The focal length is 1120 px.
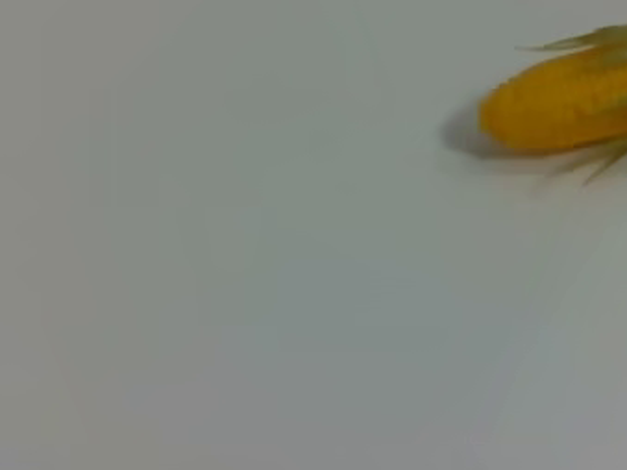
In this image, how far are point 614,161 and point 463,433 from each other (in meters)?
0.133

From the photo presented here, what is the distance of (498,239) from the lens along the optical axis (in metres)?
0.409

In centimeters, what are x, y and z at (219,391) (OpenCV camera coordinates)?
(-3.1, 5.2, 38.0)

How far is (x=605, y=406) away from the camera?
0.364 metres

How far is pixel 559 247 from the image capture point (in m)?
0.405

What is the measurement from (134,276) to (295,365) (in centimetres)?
7.1

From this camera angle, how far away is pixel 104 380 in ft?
1.268

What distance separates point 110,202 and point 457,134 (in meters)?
0.137

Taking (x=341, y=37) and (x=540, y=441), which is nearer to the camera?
(x=540, y=441)

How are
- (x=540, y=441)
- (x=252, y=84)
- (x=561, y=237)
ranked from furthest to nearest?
(x=252, y=84), (x=561, y=237), (x=540, y=441)

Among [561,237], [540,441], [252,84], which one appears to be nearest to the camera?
[540,441]

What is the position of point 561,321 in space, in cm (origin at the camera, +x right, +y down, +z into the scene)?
(8.6, 3.0, 38.5)

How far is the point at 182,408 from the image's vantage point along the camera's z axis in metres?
0.377

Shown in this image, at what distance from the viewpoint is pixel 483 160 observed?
43.4cm

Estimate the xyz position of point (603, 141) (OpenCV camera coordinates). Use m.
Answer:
(0.111, -0.036, 0.420)

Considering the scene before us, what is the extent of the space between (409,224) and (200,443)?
0.111m

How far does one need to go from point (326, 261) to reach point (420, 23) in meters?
0.134

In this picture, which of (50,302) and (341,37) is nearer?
(50,302)

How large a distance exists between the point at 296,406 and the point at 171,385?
0.043m

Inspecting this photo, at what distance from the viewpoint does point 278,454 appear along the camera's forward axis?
0.364 metres

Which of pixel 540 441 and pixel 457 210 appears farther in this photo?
pixel 457 210

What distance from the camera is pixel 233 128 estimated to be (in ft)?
1.491

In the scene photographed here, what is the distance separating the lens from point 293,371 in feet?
1.254
